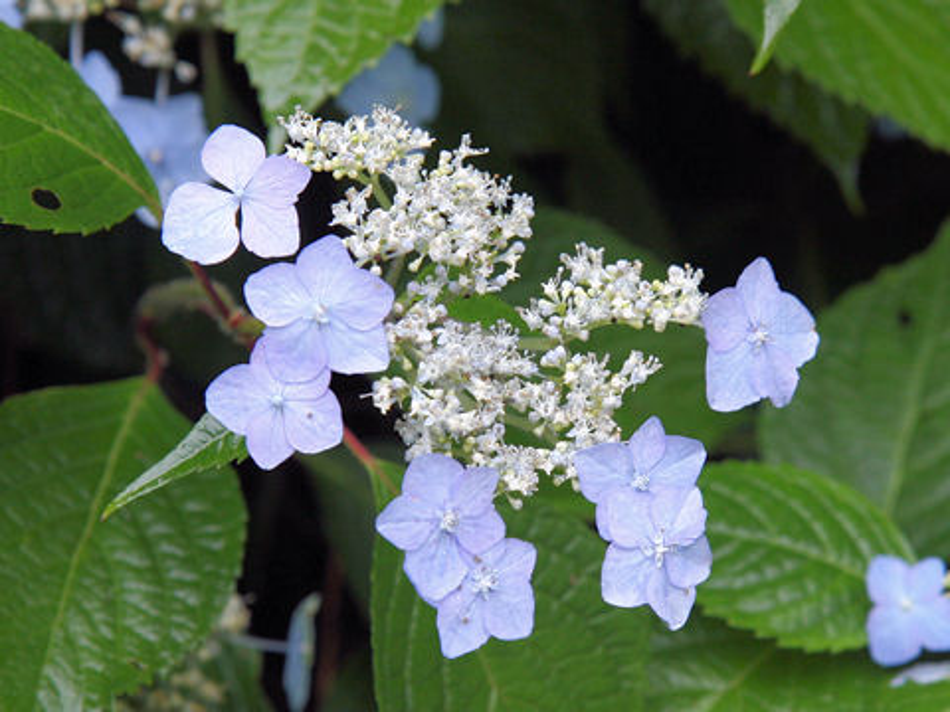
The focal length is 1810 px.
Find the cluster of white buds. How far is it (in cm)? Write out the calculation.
Location: (470, 260)
Opposite edges: (303, 113), (600, 442)
Apparent span = sqrt((600 - 303)^2 + (442 - 113)^2) = 443 px
Actual span ≈ 7.5 cm
Depth = focal length * actual span / apparent span = 1810 * 7.5 / 443 = 30.6 cm
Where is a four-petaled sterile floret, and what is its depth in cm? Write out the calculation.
Location: (755, 341)
Opposite edges: (743, 406), (766, 260)
Apparent span = sqrt((766 - 743)^2 + (406 - 260)^2) = 148 px
Actual span ≈ 2.6 cm
Depth = focal length * actual span / apparent span = 1810 * 2.6 / 148 = 31.8 cm
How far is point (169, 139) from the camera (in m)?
0.425
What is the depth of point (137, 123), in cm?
42.2
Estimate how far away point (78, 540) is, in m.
0.364
